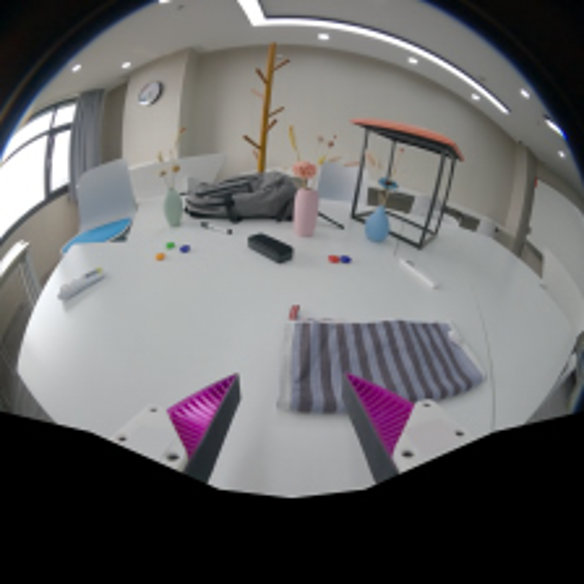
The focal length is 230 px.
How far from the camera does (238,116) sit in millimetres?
2103

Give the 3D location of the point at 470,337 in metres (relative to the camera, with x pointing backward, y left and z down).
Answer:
(-0.382, -0.397, 0.103)

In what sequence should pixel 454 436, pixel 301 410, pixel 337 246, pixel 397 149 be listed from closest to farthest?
pixel 454 436 → pixel 301 410 → pixel 337 246 → pixel 397 149

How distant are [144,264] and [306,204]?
0.497 m

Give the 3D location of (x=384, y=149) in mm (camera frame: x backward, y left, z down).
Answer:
(-2319, -1173, -1799)

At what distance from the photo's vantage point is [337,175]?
156.8 centimetres

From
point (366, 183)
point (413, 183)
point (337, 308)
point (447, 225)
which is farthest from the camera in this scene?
point (413, 183)

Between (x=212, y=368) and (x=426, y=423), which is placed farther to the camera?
(x=212, y=368)

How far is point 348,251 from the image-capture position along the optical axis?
664 millimetres

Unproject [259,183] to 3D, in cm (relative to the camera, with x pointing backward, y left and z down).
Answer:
(-79.5, 12.5, -40.8)

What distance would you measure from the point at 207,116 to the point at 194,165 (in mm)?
1434

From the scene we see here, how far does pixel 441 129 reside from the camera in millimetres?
1925

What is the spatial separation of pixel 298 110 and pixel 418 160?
1.671 m

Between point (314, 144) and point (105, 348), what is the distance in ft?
9.350

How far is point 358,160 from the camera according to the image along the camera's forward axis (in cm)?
242.7

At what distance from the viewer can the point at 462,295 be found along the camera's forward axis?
20.57 inches

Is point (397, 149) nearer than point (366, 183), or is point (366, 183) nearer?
point (366, 183)

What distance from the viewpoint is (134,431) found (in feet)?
0.217

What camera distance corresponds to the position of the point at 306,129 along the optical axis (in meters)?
2.223

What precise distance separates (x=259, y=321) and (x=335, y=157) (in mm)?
2723

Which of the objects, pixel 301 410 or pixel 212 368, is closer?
pixel 301 410

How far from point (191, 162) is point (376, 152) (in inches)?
87.00

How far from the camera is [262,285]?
0.475 meters
